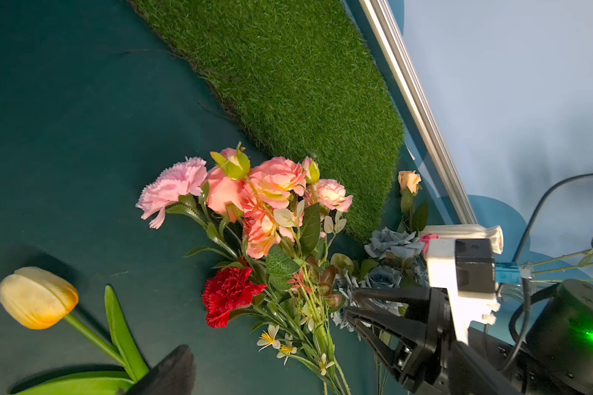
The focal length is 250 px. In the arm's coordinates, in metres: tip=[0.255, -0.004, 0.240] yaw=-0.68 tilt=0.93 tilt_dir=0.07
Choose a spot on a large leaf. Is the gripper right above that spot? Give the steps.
Large leaf: pixel (91, 384)
Spot straight below the gripper: (164, 274)
Error right in the picture ≈ -0.049 m
Error up in the picture ≈ -0.081 m
Picture right, in the arm's axes = (cos(yaw), sin(yaw)) = (cos(-0.68), sin(-0.68)) = (0.778, -0.629)
Picture up, in the arm's axes = (-sin(yaw), cos(yaw)) = (0.629, 0.778)
Move = error right × picture right + error up × picture up = -0.049 × (0.778, -0.629) + (-0.081) × (0.629, 0.778) = (-0.089, -0.032) m
New position = tip + move = (0.255, -0.004) + (-0.089, -0.032) = (0.166, -0.036) m
Distance to move = √((-0.089)² + (-0.032)²) = 0.095 m
Lined up (within 0.02 m)? 0.095 ≥ 0.02, so no
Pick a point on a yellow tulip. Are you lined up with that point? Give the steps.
Yellow tulip: pixel (38, 298)
Spot straight below the gripper: (164, 274)
Error right in the picture ≈ -0.084 m
Error up in the picture ≈ -0.005 m
Picture right, in the arm's axes = (cos(yaw), sin(yaw)) = (cos(-0.68), sin(-0.68)) = (0.778, -0.629)
Picture up, in the arm's axes = (-sin(yaw), cos(yaw)) = (0.629, 0.778)
Move = error right × picture right + error up × picture up = -0.084 × (0.778, -0.629) + (-0.005) × (0.629, 0.778) = (-0.068, 0.049) m
New position = tip + move = (0.255, -0.004) + (-0.068, 0.049) = (0.187, 0.045) m
Distance to move = √((-0.068)² + 0.049²) = 0.084 m
Lined up (within 0.02 m)? 0.084 ≥ 0.02, so no
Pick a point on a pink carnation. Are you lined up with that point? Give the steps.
Pink carnation: pixel (180, 181)
Spot straight below the gripper: (164, 274)
Error right in the picture ≈ -0.004 m
Error up in the picture ≈ 0.081 m
Picture right, in the arm's axes = (cos(yaw), sin(yaw)) = (cos(-0.68), sin(-0.68)) = (0.778, -0.629)
Picture up, in the arm's axes = (-sin(yaw), cos(yaw)) = (0.629, 0.778)
Move = error right × picture right + error up × picture up = -0.004 × (0.778, -0.629) + 0.081 × (0.629, 0.778) = (0.048, 0.066) m
New position = tip + move = (0.255, -0.004) + (0.048, 0.066) = (0.303, 0.062) m
Distance to move = √(0.048² + 0.066²) = 0.082 m
Lined up (within 0.02 m)? 0.082 ≥ 0.02, so no
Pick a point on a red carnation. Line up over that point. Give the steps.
Red carnation: pixel (230, 293)
Spot straight below the gripper: (164, 274)
Error right in the picture ≈ 0.049 m
Error up in the picture ≈ -0.018 m
Picture right, in the arm's axes = (cos(yaw), sin(yaw)) = (cos(-0.68), sin(-0.68)) = (0.778, -0.629)
Picture up, in the arm's axes = (-sin(yaw), cos(yaw)) = (0.629, 0.778)
Move = error right × picture right + error up × picture up = 0.049 × (0.778, -0.629) + (-0.018) × (0.629, 0.778) = (0.027, -0.045) m
New position = tip + move = (0.255, -0.004) + (0.027, -0.045) = (0.282, -0.049) m
Distance to move = √(0.027² + (-0.045)²) = 0.052 m
Lined up to begin with (within 0.02 m)? 0.052 ≥ 0.02, so no
